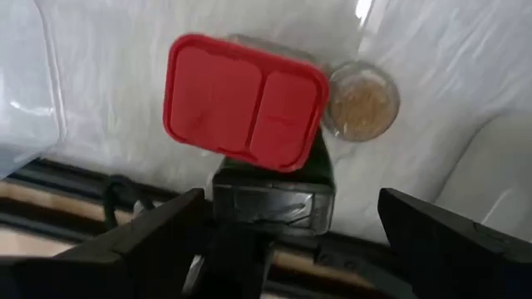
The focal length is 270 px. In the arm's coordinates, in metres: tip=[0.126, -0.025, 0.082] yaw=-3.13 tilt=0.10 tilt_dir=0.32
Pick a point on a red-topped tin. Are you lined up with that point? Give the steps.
Red-topped tin: at (246, 95)
Where the gripper would land: (293, 188)
Gap right in the picture ≈ -0.020 m
Gap up in the picture ≈ 0.040 m
Picture right, in the arm's axes = (cos(yaw), sin(yaw)) = (cos(-3.13), sin(-3.13)) = (-1.000, -0.012)
Picture up, in the arm's axes = (-sin(yaw), cos(yaw)) = (0.012, -1.000)
Move = gap right × picture right + gap up × picture up = -0.020 × (-1.000, -0.012) + 0.040 × (0.012, -1.000) = (0.020, -0.040) m
Target = tip + move = (0.126, -0.025) + (0.020, -0.040) = (0.146, -0.065) m
Length of the move = √(0.020² + (-0.040)²) = 0.045 m
Lined up (within 0.02 m)? 0.045 ≥ 0.02, so no
